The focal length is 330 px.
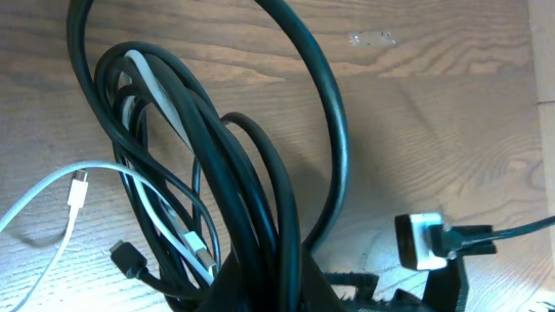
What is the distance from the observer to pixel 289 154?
1.043ft

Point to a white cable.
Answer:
[12,216]

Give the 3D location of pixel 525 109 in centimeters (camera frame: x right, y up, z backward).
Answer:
(48.9, 9.1, -65.6)

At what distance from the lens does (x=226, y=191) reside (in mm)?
76

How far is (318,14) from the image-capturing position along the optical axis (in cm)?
34.2

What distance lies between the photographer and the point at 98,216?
225mm

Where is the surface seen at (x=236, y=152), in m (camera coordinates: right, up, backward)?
(-0.010, 0.001, -0.081)

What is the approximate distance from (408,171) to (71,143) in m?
0.37

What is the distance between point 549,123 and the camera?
689 millimetres

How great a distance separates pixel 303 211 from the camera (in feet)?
1.07

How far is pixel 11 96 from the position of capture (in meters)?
0.20

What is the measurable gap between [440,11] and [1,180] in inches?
21.42

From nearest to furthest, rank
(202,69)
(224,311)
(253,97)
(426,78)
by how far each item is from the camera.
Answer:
(224,311) → (202,69) → (253,97) → (426,78)

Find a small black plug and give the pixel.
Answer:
[128,258]

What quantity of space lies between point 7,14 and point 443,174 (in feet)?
1.65

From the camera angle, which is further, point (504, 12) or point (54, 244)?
point (504, 12)

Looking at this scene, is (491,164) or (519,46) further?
(519,46)

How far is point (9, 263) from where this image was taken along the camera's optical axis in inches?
7.76

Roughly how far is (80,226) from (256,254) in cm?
19.2

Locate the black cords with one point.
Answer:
(248, 186)
